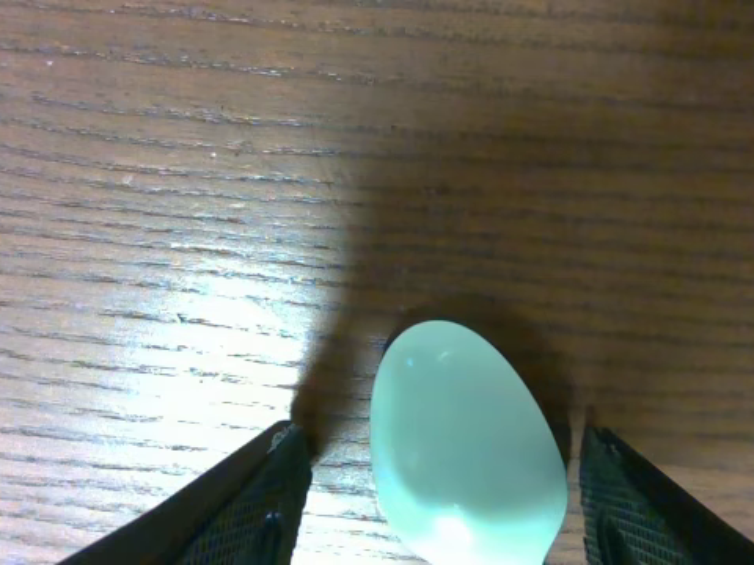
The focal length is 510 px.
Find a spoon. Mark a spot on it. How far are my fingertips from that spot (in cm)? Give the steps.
Where the fingertips would meet: at (435, 467), depth ~ 9.5 cm
Spoon: at (467, 463), depth ~ 8.3 cm
Ahead = object depth - fingertip depth = 8.3 - 9.5 = -1.2 cm
Right of the fingertips ~ 0.5 cm
Down from the fingertips ~ -0.5 cm
Distance = sqrt(ahead**2 + right**2 + down**2) = sqrt((-1.2)**2 + 0.5**2 + (-0.5)**2) = 1.4 cm
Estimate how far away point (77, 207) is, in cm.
8.8
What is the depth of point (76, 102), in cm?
8.3
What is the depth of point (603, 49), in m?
0.079
